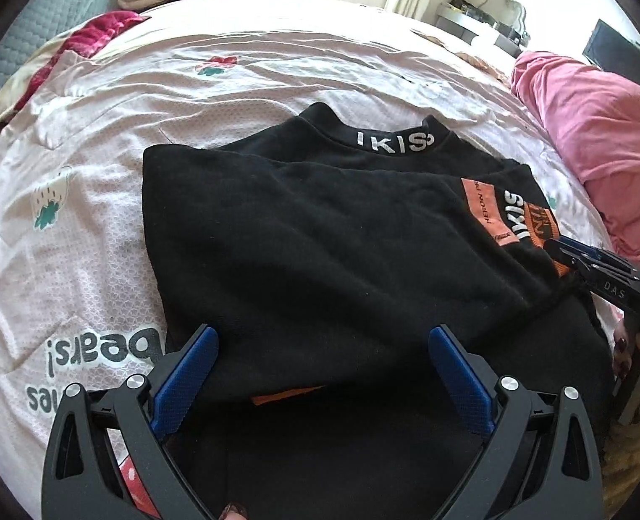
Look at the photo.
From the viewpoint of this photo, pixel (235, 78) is 241 mm away.
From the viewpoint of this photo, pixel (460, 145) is 233 mm away.
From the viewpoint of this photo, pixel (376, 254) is 138 mm away.
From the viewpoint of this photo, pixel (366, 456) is 92 mm away.
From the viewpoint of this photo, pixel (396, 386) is 114 mm away.
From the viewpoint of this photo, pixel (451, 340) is 93 mm away.
